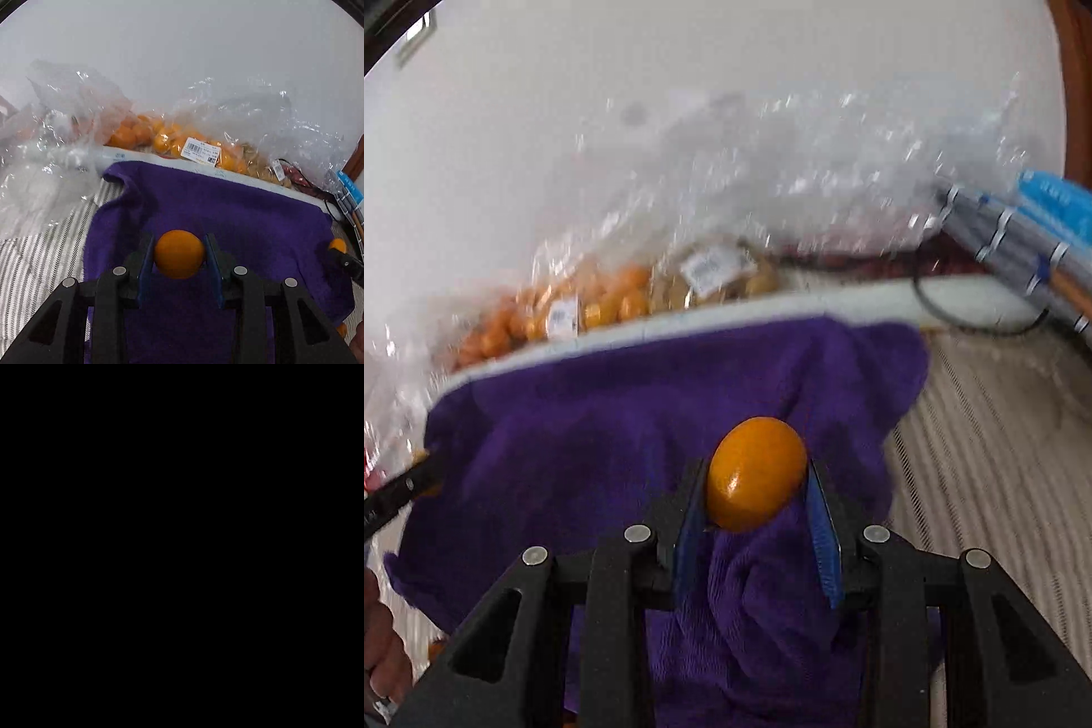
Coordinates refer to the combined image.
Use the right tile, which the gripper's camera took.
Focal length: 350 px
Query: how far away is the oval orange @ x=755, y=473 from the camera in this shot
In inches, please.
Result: about 4.1 inches
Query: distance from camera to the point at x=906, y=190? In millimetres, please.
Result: about 206 millimetres
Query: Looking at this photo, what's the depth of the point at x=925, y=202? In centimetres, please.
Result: about 19.4 centimetres
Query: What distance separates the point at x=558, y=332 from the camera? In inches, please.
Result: about 11.9 inches
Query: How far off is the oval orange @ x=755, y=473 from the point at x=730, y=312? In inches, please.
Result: about 5.3 inches
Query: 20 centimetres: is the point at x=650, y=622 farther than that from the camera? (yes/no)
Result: no
